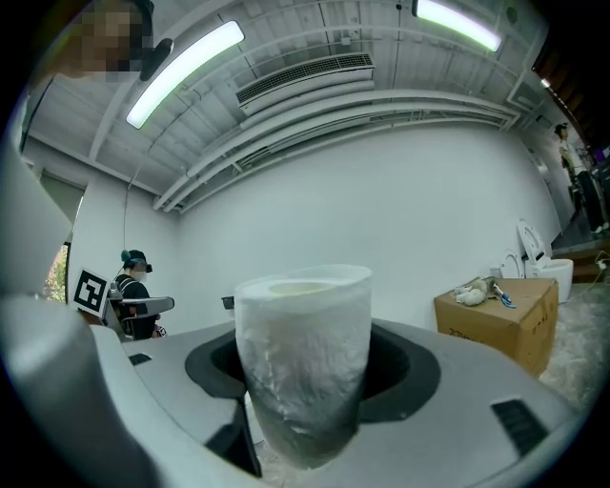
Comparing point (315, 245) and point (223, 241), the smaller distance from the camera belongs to point (315, 245).
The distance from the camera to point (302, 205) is 1.5 m.
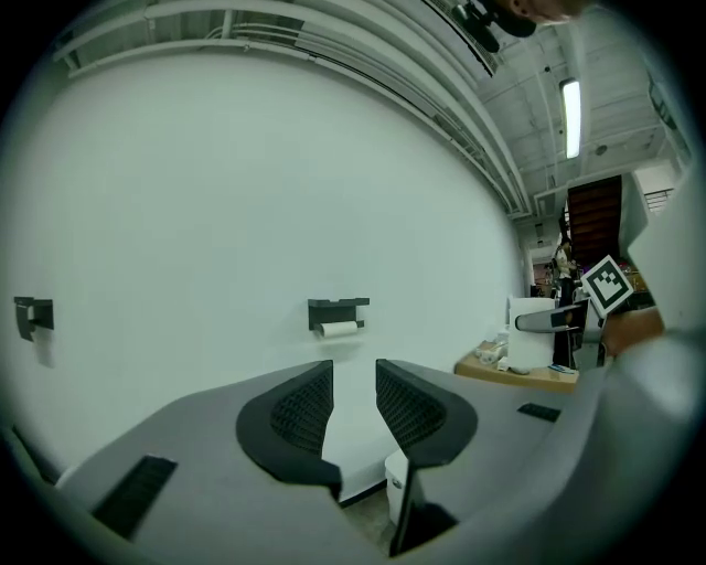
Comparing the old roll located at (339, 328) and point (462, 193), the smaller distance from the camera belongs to the old roll located at (339, 328).
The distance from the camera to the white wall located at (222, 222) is 0.4 m.
